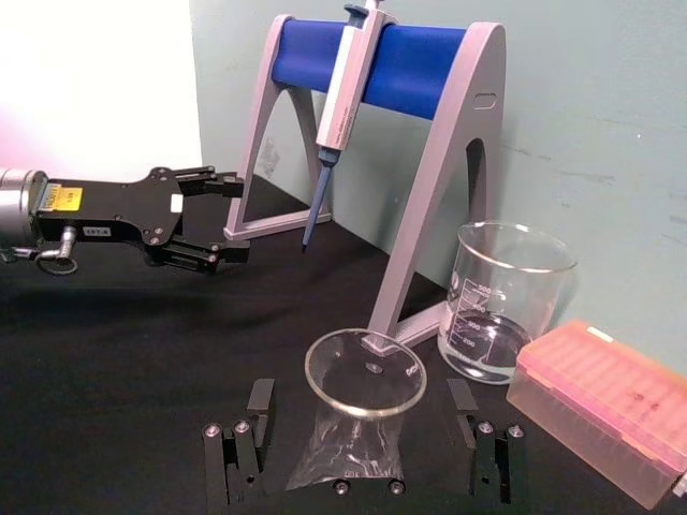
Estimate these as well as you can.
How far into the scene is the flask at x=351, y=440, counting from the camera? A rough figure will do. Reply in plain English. The estimated depth of the flask at x=351, y=440 from the camera is 0.15 meters.
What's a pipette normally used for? Measuring and transferring small liquid volumes
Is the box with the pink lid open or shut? The box is shut.
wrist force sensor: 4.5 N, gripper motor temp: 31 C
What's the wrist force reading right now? 4.5 N
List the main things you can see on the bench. Pipette on stand, two glass vessels, pink-lidded box, robot grippers
